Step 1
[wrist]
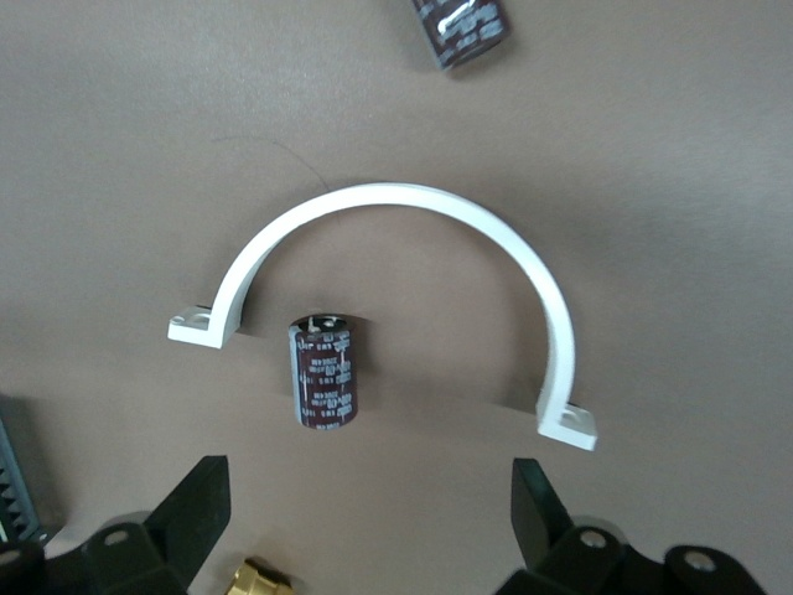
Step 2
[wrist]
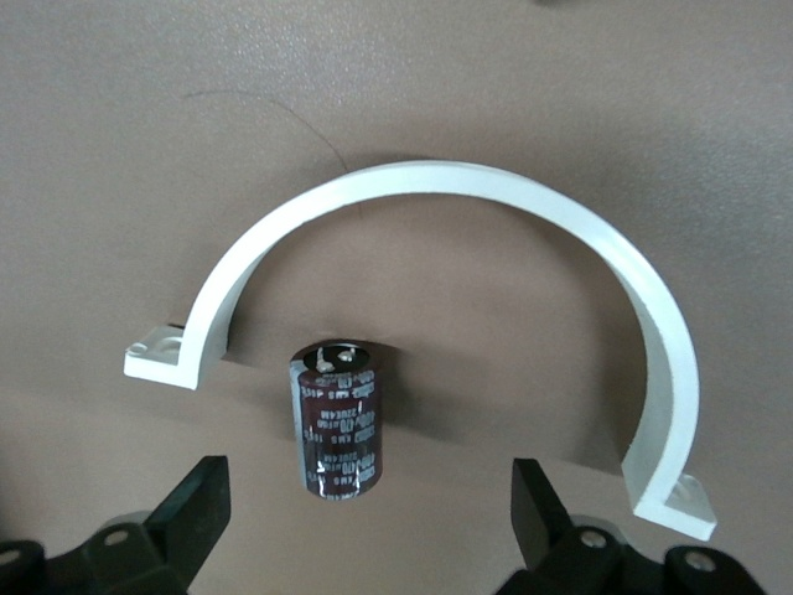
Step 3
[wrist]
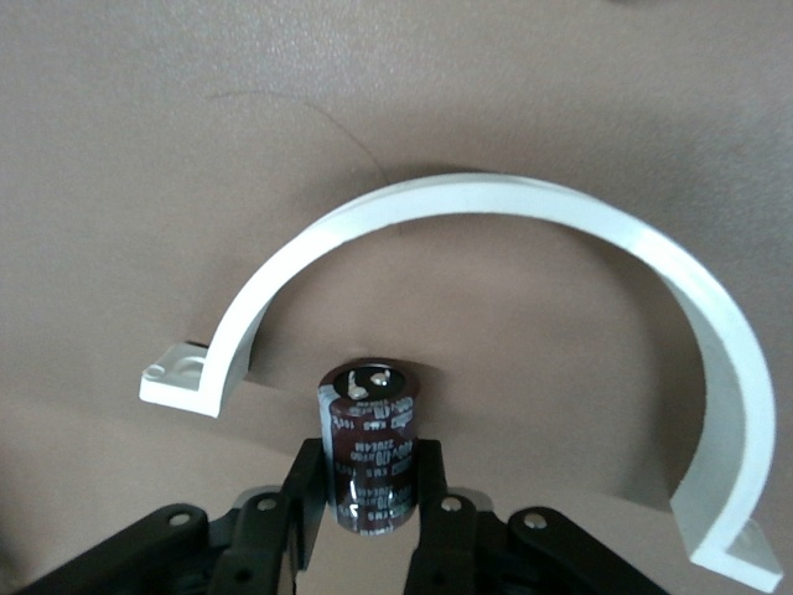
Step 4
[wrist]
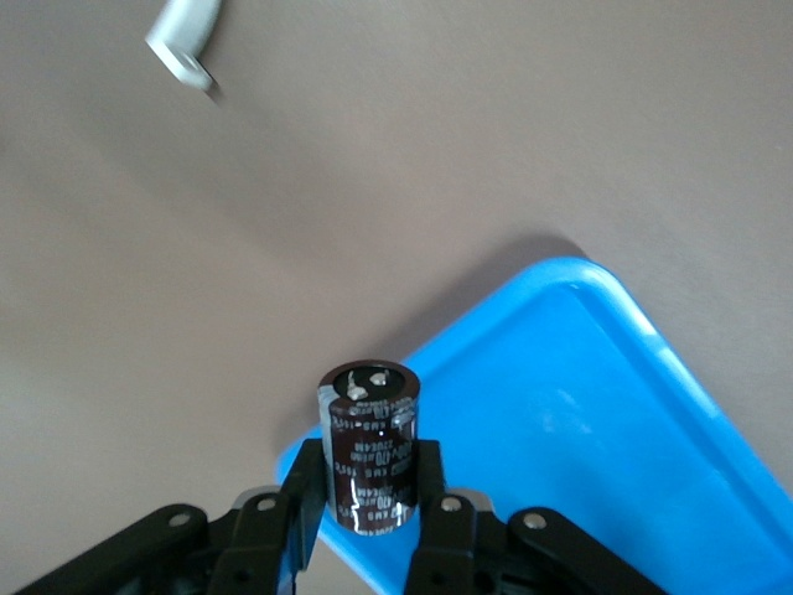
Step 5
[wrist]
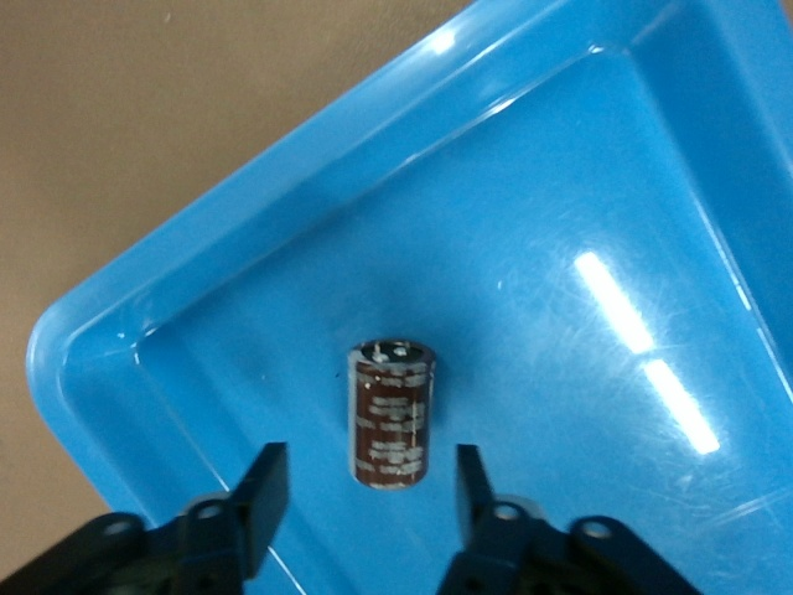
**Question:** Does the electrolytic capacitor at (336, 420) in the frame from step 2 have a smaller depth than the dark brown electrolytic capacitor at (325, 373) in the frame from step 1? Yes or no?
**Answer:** Yes

